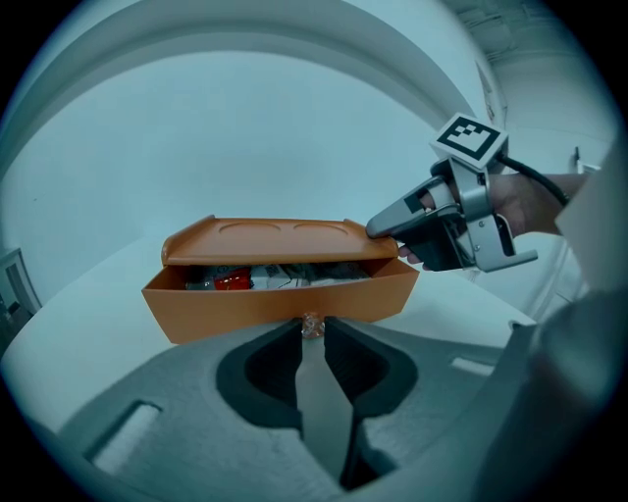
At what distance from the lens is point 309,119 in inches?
13.07

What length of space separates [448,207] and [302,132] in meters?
0.398

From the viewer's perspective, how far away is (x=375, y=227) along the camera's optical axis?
16.9 cm

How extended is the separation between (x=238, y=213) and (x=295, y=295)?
346 millimetres

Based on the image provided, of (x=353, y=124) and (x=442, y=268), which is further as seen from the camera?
(x=353, y=124)

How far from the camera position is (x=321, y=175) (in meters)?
0.404

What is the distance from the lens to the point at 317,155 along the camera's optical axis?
1.242 feet

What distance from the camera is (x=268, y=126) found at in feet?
1.016

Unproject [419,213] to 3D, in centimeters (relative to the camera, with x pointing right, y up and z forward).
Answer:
(10.4, 3.7, 12.7)

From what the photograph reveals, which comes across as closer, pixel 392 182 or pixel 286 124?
pixel 286 124

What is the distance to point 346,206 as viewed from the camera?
0.467 meters

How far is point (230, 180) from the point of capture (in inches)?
12.97

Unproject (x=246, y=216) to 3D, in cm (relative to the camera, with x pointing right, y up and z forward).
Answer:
(-18.5, 9.2, 37.6)

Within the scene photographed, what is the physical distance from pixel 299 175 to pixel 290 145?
0.087 m

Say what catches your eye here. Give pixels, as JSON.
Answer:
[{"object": "small clear knob", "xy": [312, 326]}]

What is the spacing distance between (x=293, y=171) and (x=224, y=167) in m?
0.183

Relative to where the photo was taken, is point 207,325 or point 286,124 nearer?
point 207,325

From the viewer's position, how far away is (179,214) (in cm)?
30.6
